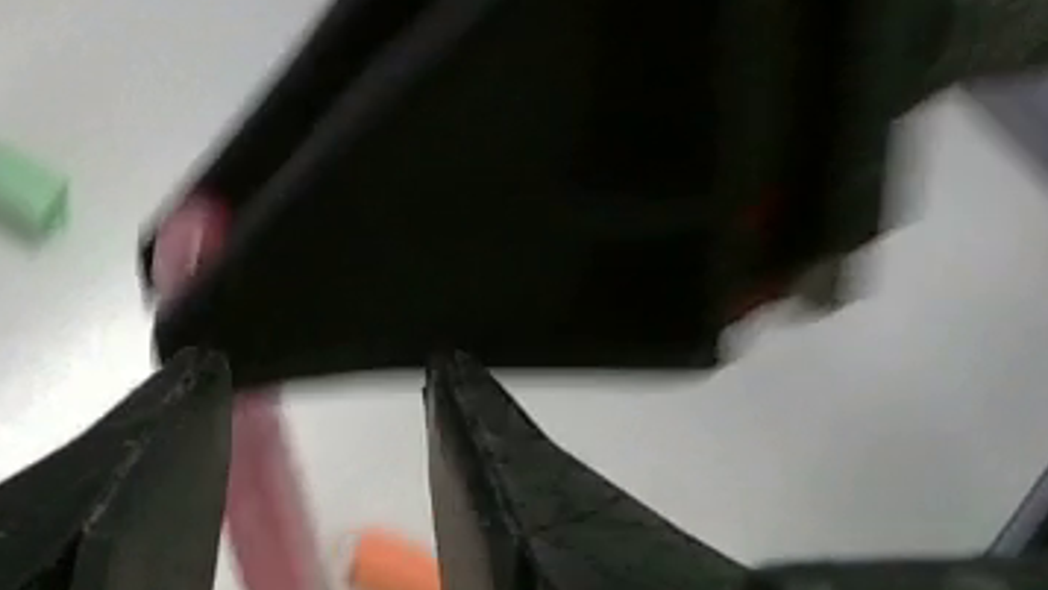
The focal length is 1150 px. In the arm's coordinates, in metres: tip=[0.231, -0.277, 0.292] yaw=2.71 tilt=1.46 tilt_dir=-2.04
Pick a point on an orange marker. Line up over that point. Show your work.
Orange marker: pixel (391, 567)
Spot straight below the gripper: (318, 382)
Error right in the picture ≈ 0.086 m
Error up in the picture ≈ 0.058 m, ignoring height (the point only appears below the landing spot because of the viewpoint)
Picture right, in the arm's axes = (cos(yaw), sin(yaw)) = (cos(2.71), sin(2.71)) = (-0.908, 0.418)
Picture up, in the arm's axes = (-sin(yaw), cos(yaw)) = (-0.418, -0.908)
Move = error right · picture right + error up · picture up = 0.086 · (-0.908, 0.418) + 0.058 · (-0.418, -0.908) = (-0.102, -0.017) m
Target = tip + move = (0.231, -0.277) + (-0.102, -0.017) = (0.129, -0.294) m
Length of the move = √((-0.102)² + (-0.017)²) = 0.103 m
Lined up before moving (within 0.02 m)? 0.103 ≥ 0.02, so no
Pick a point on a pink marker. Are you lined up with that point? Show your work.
Pink marker: pixel (265, 500)
Spot straight below the gripper: (318, 382)
Error right in the picture ≈ -0.003 m
Error up in the picture ≈ -0.009 m
Picture right, in the arm's axes = (cos(yaw), sin(yaw)) = (cos(2.71), sin(2.71)) = (-0.908, 0.418)
Picture up, in the arm's axes = (-sin(yaw), cos(yaw)) = (-0.418, -0.908)
Move = error right · picture right + error up · picture up = -0.003 · (-0.908, 0.418) + (-0.009) · (-0.418, -0.908) = (0.006, 0.007) m
Target = tip + move = (0.231, -0.277) + (0.006, 0.007) = (0.237, -0.270) m
Length of the move = √(0.006² + 0.007²) = 0.009 m
Lined up (within 0.02 m)? 0.009 < 0.02, so yes
